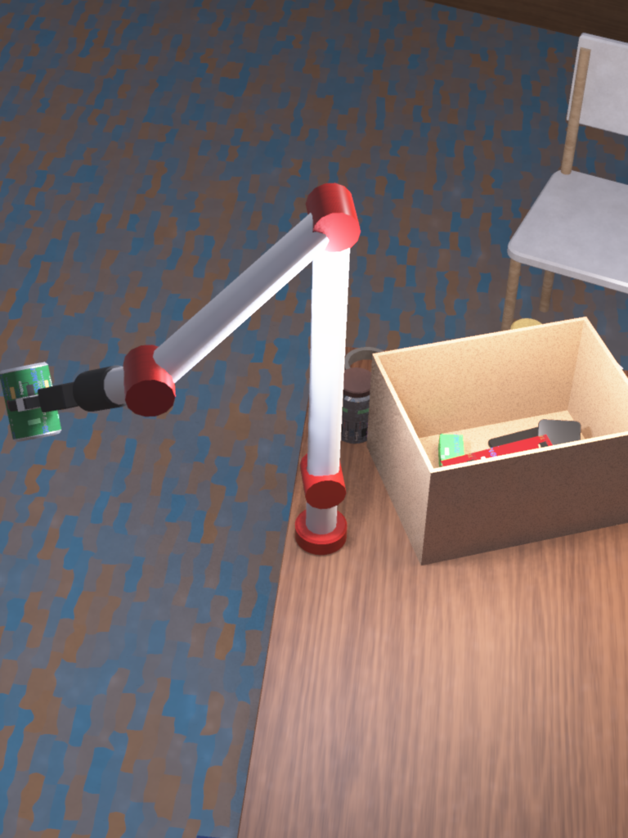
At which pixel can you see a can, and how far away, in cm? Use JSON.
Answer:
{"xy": [28, 387], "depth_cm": 221.6}

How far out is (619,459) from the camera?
2.456 meters

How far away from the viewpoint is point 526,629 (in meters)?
2.398

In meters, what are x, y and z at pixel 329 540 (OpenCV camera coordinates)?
(0.025, 0.203, 2.486)

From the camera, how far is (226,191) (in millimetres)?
4623

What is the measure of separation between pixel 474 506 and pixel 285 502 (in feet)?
4.112

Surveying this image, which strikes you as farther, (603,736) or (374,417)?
(374,417)

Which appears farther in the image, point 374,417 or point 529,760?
point 374,417

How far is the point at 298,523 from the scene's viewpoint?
8.243 ft

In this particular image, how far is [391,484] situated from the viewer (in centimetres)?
258.7

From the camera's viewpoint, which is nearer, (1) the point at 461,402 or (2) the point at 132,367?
(2) the point at 132,367

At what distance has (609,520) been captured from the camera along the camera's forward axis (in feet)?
8.397

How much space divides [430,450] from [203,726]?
871 millimetres

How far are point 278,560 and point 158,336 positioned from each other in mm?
889

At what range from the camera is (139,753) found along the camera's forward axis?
3.098 metres

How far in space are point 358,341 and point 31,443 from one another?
94.3 centimetres

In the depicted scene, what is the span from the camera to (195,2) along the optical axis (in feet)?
18.142

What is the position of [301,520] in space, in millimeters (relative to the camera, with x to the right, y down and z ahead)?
(-21, 171, 2518)
